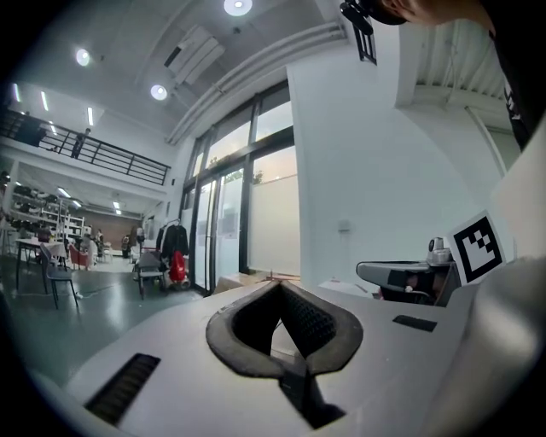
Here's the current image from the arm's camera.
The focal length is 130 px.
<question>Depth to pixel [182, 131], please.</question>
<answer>3.35 m</answer>
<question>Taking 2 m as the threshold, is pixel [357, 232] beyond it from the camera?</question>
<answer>no</answer>
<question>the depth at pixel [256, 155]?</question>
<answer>2.00 m</answer>
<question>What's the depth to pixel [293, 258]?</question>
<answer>1.45 m</answer>
